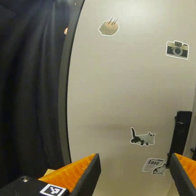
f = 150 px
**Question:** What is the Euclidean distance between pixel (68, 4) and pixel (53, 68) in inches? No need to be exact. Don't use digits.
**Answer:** twenty-one inches

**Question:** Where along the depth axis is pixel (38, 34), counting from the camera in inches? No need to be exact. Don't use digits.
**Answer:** thirty inches

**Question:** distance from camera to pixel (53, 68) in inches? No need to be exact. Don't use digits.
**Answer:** thirty-three inches

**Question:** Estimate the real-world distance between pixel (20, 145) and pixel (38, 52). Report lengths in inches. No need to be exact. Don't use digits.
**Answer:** twenty-four inches

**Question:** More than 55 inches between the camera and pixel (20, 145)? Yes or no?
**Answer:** no

